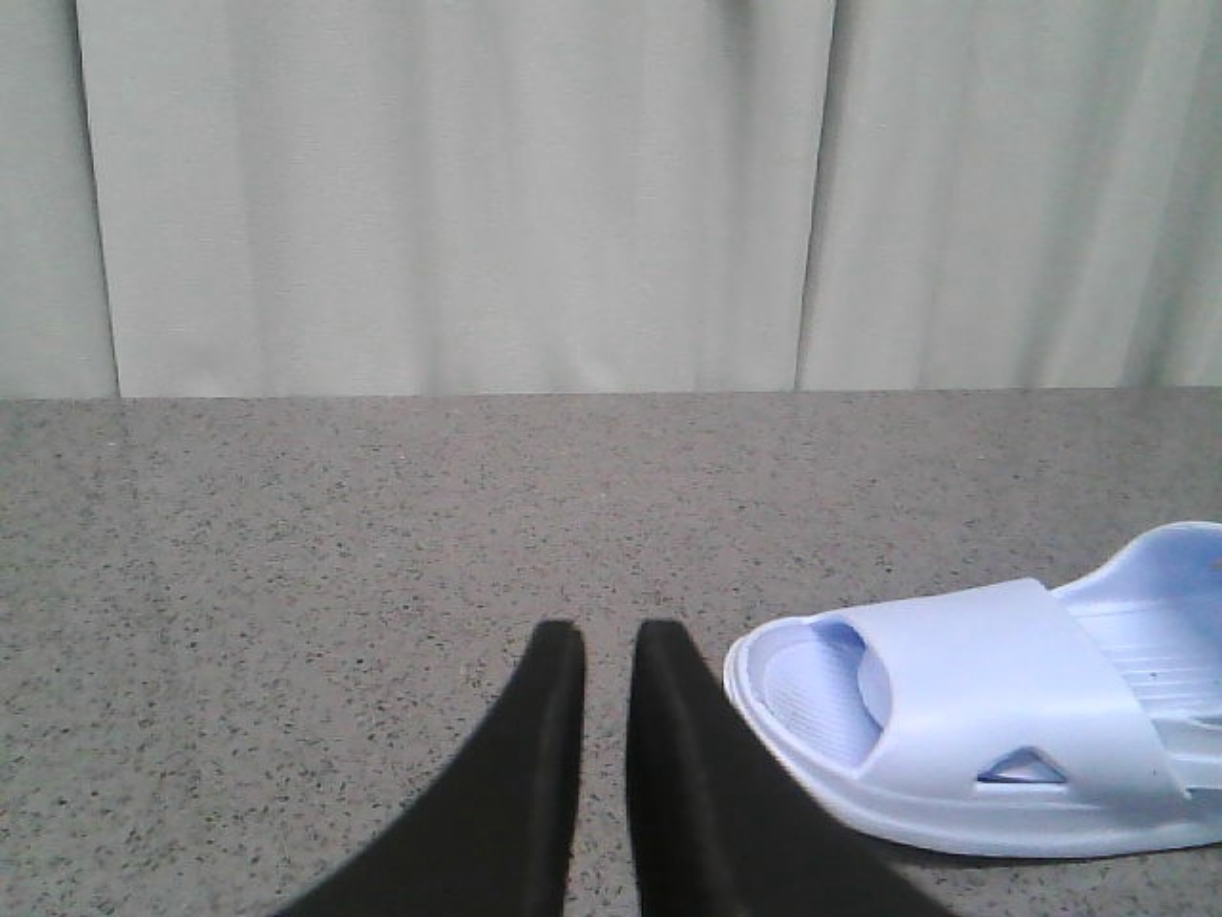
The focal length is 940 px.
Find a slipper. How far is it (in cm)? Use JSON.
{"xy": [1020, 717], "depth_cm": 29.5}
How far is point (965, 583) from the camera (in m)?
0.458
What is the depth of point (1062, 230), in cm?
66.1
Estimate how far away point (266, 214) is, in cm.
54.9
